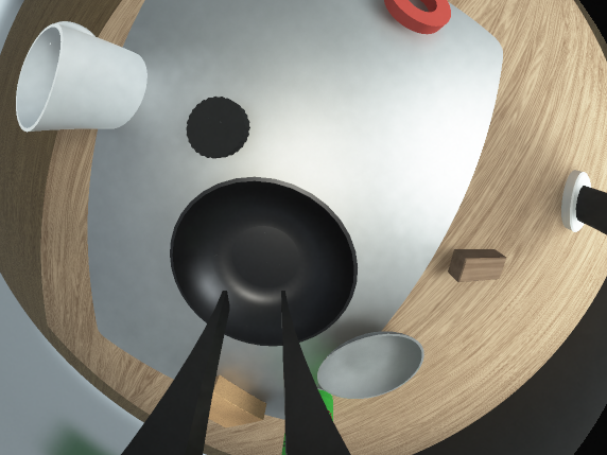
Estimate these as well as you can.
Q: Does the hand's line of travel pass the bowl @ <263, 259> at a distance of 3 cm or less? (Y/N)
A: Y
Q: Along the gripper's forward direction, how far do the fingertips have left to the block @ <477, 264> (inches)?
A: approx. 0.8 in
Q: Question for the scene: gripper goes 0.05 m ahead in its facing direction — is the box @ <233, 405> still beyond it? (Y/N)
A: N
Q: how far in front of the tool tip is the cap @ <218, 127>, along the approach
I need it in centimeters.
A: approx. 7.1 cm
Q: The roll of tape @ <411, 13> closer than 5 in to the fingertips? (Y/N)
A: N
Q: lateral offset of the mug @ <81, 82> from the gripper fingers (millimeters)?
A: 131 mm left
